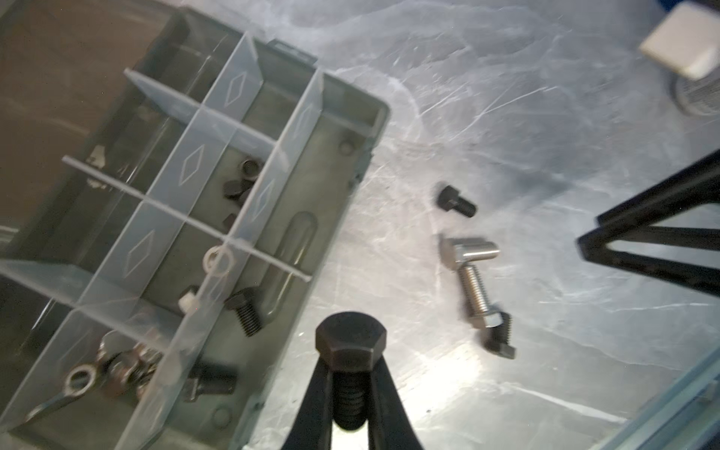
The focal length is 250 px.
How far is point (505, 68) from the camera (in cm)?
28.8
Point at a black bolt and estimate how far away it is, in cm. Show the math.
Pixel: (451, 200)
Endpoints: (440, 193), (474, 214)
Size in the image = √((474 - 440)² + (214 - 193)²) = 40 px
Actual size ≈ 3.8 cm
Distance = focal length × actual size / size in the image = 250 × 3.8 / 40 = 23.8 cm
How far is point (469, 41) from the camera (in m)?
0.291
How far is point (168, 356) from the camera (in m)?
0.155
